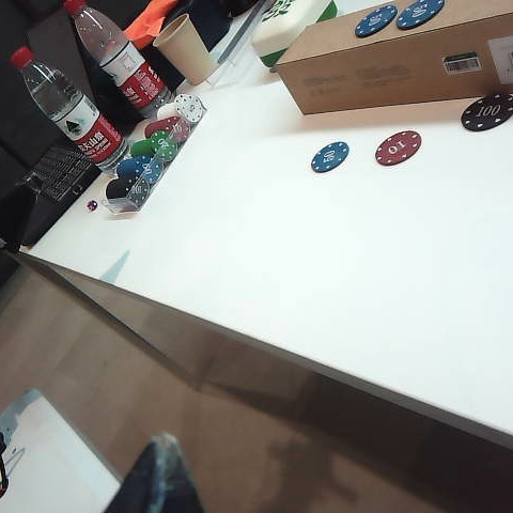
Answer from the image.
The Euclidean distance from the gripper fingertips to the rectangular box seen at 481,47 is 15.2 inches.
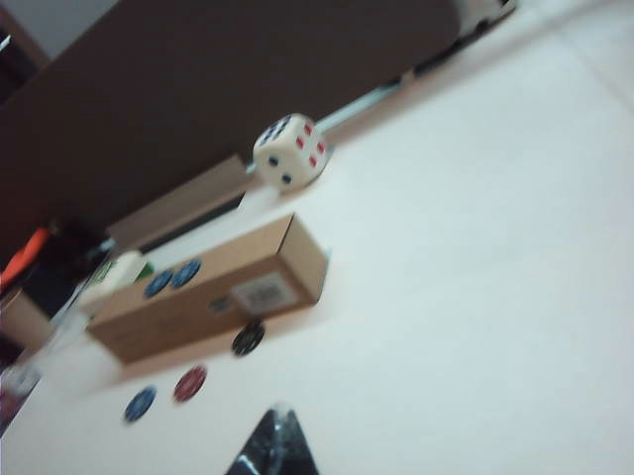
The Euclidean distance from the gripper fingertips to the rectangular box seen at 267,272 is 12.7 inches.
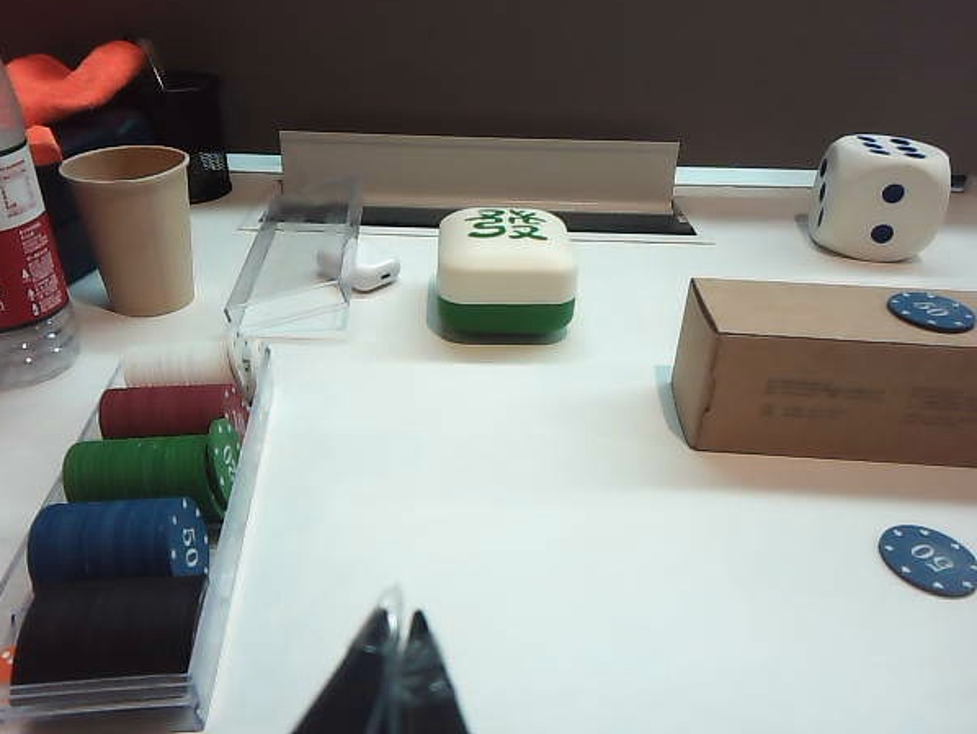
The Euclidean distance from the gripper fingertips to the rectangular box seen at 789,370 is 11.9 inches.
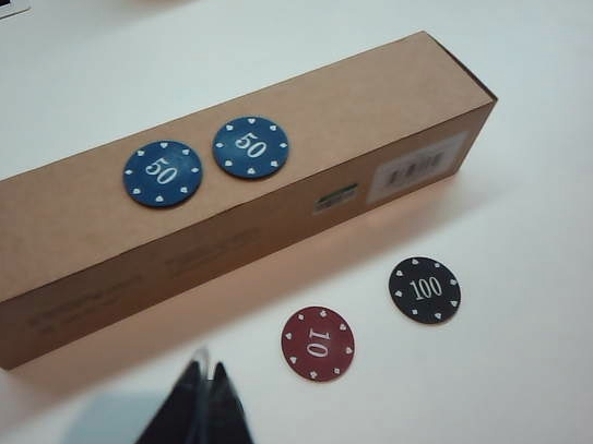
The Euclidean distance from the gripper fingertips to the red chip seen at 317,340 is 7.1 inches.
